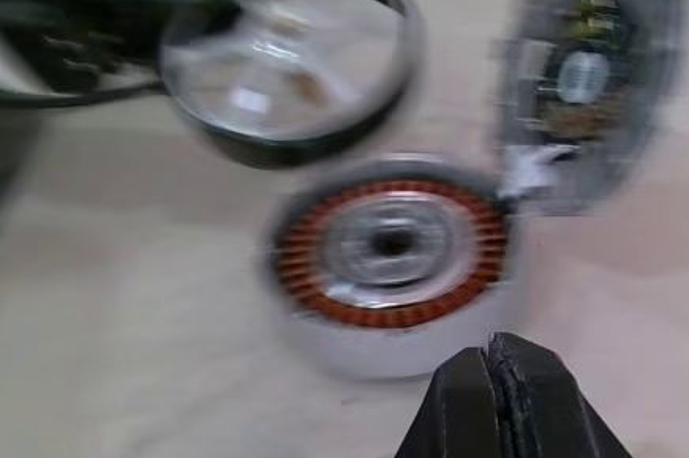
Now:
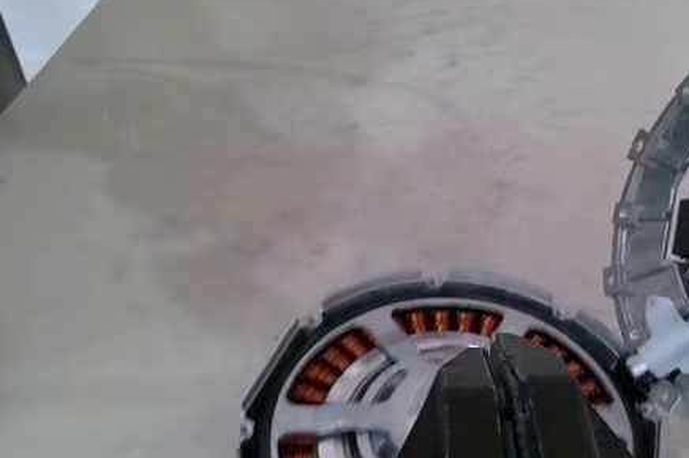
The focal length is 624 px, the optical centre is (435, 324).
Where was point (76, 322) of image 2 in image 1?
[141, 232]
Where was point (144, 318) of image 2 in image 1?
[187, 224]
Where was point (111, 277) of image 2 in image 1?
[159, 202]
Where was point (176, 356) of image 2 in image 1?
[212, 243]
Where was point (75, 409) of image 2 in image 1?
[151, 281]
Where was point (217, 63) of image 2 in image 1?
hidden
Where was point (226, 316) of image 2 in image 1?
[242, 215]
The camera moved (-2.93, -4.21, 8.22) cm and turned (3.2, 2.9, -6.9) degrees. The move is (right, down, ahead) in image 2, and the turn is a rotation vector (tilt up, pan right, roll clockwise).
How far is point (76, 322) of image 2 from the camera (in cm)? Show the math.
In image 1: (141, 232)
Lens distortion: small
With the camera's turn undone = (141, 232) rotated by (-3.2, -2.9, 6.9) degrees = (116, 228)
Disparity in y = 228 - 322 = -94 px
Pixels from centre = 228 - 324 = -96 px
Depth = (focal length * move down - pixels from centre * move ahead) / disparity = (624 * (-4.21) - (-96) * 8.22) / (-94) = (-2627.04 - (-789.12)) / (-94) = -1837.92 / (-94) = 19.6 cm
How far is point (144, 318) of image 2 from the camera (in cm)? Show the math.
In image 1: (187, 224)
Lens distortion: small
With the camera's turn undone = (187, 224) rotated by (-3.2, -2.9, 6.9) degrees = (164, 226)
Disparity in y = 226 - 318 = -92 px
Pixels from centre = 226 - 324 = -98 px
Depth = (focal length * move down - pixels from centre * move ahead) / disparity = (624 * (-4.21) - (-98) * 8.22) / (-92) = (-2627.04 - (-805.56)) / (-92) = -1821.48 / (-92) = 19.8 cm
